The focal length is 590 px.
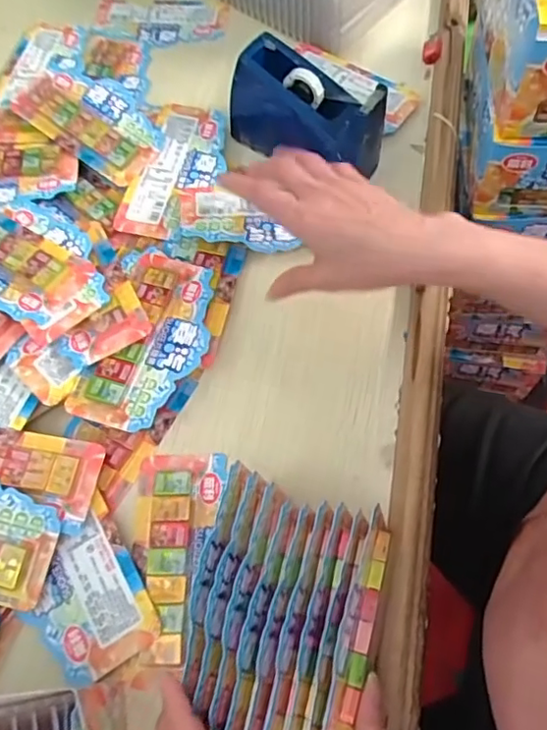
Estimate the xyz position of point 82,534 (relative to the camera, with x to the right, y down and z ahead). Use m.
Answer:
(-0.127, 0.113, 0.398)

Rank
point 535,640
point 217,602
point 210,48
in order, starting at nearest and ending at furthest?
point 535,640 < point 217,602 < point 210,48

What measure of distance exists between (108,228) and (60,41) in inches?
10.35

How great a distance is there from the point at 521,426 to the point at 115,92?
47.6 centimetres

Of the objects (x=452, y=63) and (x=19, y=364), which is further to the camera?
(x=452, y=63)

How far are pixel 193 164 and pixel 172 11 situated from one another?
0.25 m

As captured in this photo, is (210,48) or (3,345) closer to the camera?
(3,345)

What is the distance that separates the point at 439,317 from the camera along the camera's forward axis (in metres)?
0.43

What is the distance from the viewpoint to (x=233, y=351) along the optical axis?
45.7cm

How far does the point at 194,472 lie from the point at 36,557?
0.11 metres

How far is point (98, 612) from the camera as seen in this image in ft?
1.24

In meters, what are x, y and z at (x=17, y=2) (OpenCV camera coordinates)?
(-0.299, -0.423, 0.679)

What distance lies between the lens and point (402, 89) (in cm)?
57.4

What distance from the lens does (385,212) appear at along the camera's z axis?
37.8 cm

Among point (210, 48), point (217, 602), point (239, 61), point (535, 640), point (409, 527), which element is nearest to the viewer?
point (535, 640)

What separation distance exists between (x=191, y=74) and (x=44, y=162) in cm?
19.4

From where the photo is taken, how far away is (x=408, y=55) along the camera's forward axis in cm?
60.3

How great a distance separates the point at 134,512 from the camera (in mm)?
413

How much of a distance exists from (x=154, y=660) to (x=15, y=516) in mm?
129

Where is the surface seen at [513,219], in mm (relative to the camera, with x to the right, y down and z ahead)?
(223, -135, 542)

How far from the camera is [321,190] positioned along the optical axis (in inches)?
15.56

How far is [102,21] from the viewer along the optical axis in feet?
2.13

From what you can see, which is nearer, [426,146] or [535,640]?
[535,640]
